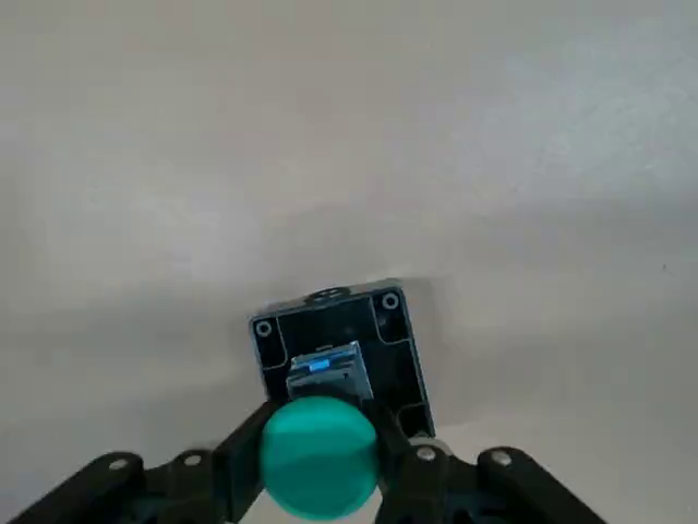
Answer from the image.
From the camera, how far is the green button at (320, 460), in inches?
5.3 inches
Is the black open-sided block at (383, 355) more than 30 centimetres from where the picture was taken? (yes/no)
no
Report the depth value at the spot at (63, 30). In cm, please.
22.2 centimetres
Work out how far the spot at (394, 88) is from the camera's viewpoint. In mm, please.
210 millimetres
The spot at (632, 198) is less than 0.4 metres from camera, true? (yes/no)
yes
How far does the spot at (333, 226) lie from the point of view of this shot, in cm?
21.8 centimetres
